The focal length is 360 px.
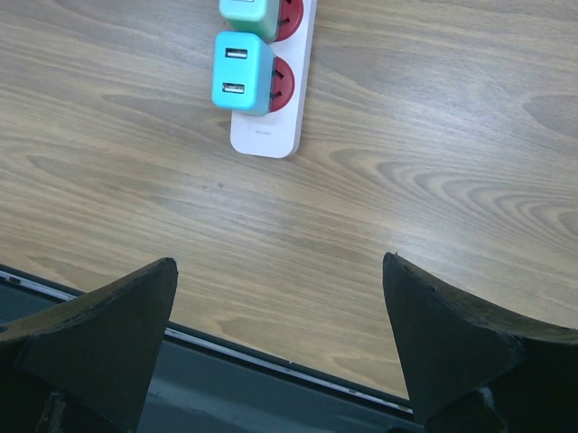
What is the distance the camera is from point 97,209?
1.016 feet

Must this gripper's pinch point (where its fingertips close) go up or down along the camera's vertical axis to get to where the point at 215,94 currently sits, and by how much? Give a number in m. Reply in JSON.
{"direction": "up", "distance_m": 0.089}

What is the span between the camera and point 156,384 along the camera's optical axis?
13.54 inches

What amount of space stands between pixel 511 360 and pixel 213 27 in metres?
0.277

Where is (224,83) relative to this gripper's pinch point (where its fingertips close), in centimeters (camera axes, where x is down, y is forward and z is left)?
(-9.4, 4.7, 3.1)

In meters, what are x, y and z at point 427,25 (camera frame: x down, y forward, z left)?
(-0.133, 0.242, -0.094)

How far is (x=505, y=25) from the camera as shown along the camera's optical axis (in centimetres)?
23.6

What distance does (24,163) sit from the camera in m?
0.308

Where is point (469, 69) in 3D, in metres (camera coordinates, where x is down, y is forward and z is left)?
(-0.104, 0.245, -0.124)

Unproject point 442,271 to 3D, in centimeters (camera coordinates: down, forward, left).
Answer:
(4.2, 28.1, -12.0)

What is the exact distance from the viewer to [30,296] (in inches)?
13.43

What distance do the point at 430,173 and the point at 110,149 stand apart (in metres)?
0.256

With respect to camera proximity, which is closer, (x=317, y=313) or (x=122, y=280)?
(x=122, y=280)

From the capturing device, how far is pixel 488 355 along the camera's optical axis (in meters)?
0.068

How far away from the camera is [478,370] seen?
0.238 feet

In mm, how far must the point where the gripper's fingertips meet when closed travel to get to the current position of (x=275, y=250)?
148

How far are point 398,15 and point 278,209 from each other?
163 mm

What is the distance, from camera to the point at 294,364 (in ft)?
1.054

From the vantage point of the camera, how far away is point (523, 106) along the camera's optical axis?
24.6 cm

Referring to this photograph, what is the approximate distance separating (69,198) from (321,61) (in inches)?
9.59

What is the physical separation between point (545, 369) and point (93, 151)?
328mm

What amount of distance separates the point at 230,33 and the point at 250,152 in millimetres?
80

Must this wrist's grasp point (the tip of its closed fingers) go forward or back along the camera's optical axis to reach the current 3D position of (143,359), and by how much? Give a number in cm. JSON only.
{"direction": "back", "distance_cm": 3.1}

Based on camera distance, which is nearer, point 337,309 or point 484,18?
point 484,18

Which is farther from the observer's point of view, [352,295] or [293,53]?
[352,295]

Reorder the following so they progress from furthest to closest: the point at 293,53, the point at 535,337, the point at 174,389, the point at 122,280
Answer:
the point at 174,389 > the point at 293,53 > the point at 122,280 > the point at 535,337

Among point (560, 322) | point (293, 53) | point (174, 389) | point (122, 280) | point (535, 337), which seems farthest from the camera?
point (174, 389)
